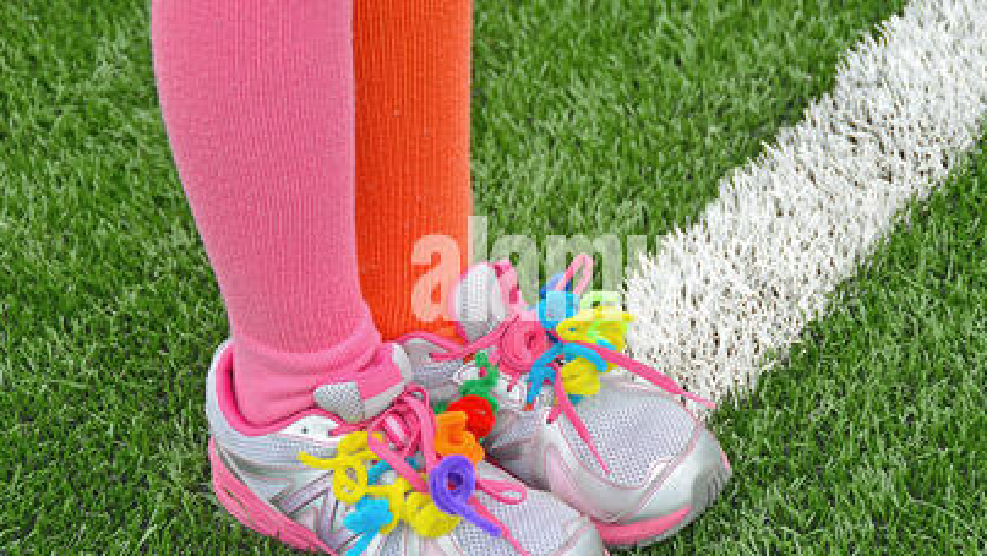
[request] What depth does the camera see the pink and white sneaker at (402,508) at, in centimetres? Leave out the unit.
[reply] 93.6
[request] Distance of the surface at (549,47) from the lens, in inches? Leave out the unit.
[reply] 53.0
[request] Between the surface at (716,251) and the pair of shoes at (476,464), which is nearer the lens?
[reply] pair of shoes at (476,464)
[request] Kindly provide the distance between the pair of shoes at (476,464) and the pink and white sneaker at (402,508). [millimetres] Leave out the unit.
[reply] 50
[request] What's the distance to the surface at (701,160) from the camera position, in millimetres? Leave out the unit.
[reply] 1238
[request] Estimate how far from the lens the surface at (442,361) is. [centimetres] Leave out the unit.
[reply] 96.8
